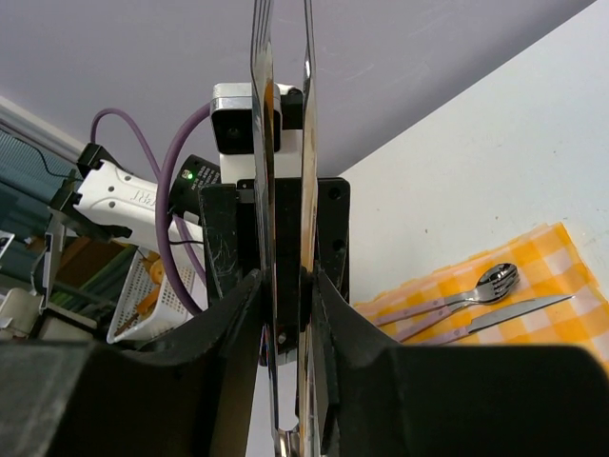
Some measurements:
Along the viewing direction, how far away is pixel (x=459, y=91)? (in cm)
roughly 71.4 cm
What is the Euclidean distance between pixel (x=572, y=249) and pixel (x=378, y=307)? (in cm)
roughly 26.3 cm
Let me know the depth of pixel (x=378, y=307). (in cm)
roughly 57.2 cm
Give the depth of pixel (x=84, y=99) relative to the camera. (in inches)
roughly 28.6 in
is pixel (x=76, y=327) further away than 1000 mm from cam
yes
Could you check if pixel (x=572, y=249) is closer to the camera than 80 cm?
yes
